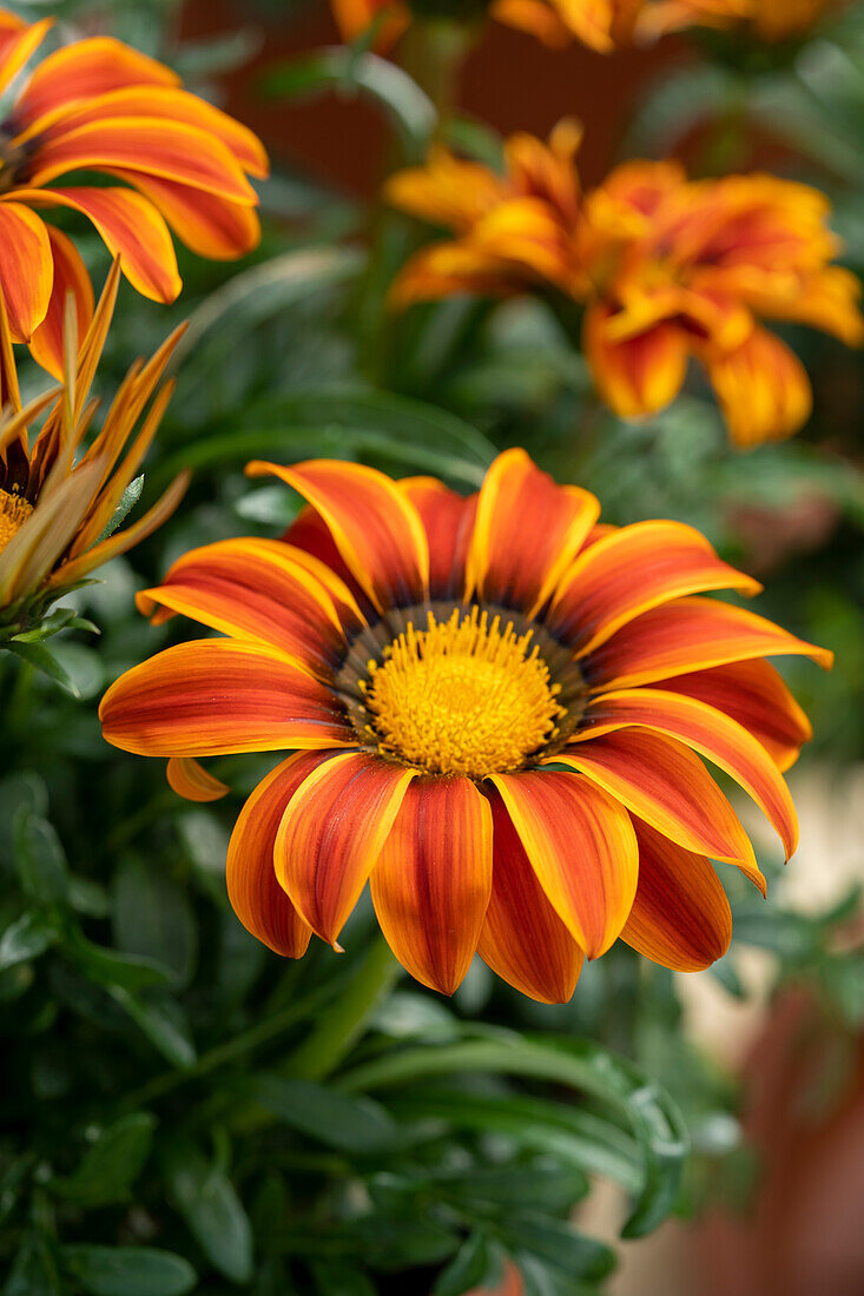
Which is at less depth: the green leaf @ (561,1070) or the orange petal @ (221,703)? Use a full sentence.
Comparing how far the green leaf @ (561,1070) and the orange petal @ (221,703) are from the camera, the nearer is the orange petal.
How distant is the green leaf @ (561,1070) from the orange petal @ (221,703), in millimeters? A rough figure will do. Use a full sentence.
From the orange petal @ (221,703) to the green leaf @ (561,1070) it is 85 mm.
How far should the jaws open to grab the orange petal @ (221,703), in millimeters? A rough figure will do. Use a full sentence.
The span of the orange petal @ (221,703) from edge to edge is 12 mm.
Judging by the image, how wide do you think the orange gazania flower @ (474,725) is, in millimeters? A rough figure will do. Use a full sentence.
In reality, the orange gazania flower @ (474,725) is 74 mm wide.
Would the pollen-covered disc florets @ (462,695) go between two walls 40 mm apart? Write 1 for yes and 0 for no.
1
